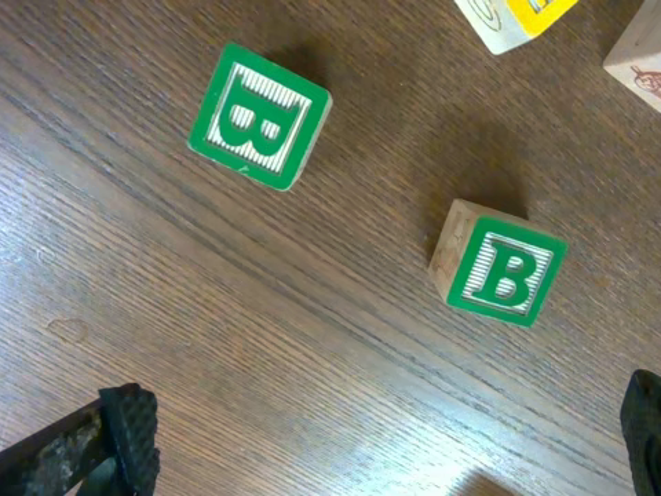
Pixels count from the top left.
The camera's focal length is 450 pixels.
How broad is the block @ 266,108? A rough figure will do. Approximately 3cm
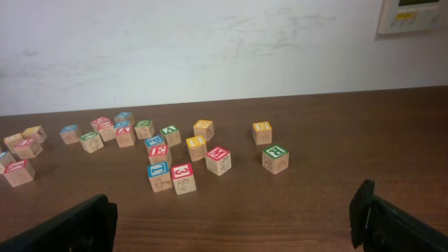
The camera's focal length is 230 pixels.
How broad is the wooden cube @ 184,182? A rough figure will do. Approximately 3cm
